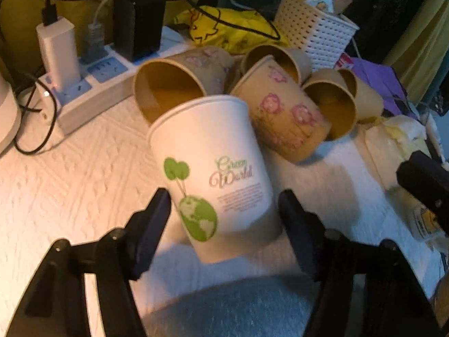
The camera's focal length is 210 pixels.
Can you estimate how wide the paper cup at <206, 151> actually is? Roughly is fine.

5 centimeters

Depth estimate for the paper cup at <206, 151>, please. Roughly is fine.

10 centimeters

